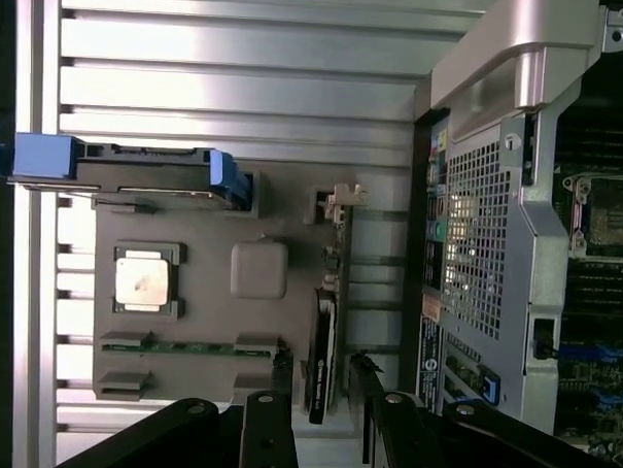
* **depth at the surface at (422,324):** 34.6 cm
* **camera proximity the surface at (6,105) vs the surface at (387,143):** the surface at (387,143)
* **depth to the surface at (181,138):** 34.9 cm
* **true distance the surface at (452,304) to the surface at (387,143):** 15.1 cm
